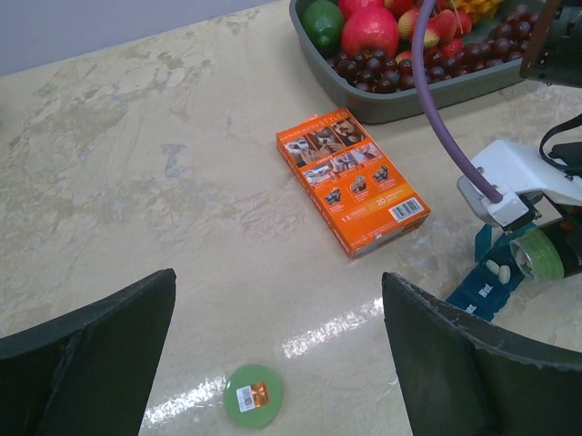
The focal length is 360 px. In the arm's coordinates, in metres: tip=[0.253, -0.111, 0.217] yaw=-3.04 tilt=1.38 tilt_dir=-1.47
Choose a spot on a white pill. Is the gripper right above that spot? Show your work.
White pill: at (504, 274)
Going straight down, the gripper lands at: (291, 361)
Gap right in the image ≈ 0.208 m
Gap up in the image ≈ 0.074 m
Image right, in the arm's axes = (cos(yaw), sin(yaw)) = (cos(-3.04), sin(-3.04)) = (-0.995, -0.101)
Image up, in the arm's axes = (-sin(yaw), cos(yaw)) = (0.101, -0.995)
Move = gap right × image right + gap up × image up = 0.208 × (-0.995, -0.101) + 0.074 × (0.101, -0.995) = (-0.199, -0.095) m
New position = tip + move = (0.253, -0.111) + (-0.199, -0.095) = (0.054, -0.206) m
Distance to move = √((-0.199)² + (-0.095)²) = 0.221 m
Lined up (within 0.02 m)? 0.221 ≥ 0.02, so no
